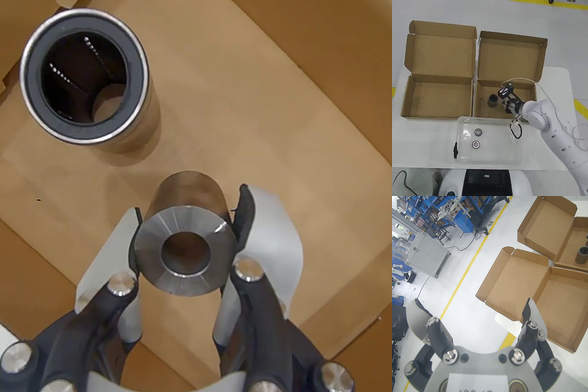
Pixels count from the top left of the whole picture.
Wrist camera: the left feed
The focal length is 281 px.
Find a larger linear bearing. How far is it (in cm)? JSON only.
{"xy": [85, 83], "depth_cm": 14.4}
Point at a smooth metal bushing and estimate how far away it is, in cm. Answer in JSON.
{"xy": [185, 259], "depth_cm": 10.5}
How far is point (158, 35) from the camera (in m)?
0.165
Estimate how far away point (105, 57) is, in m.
0.125
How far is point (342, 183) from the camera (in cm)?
17.4
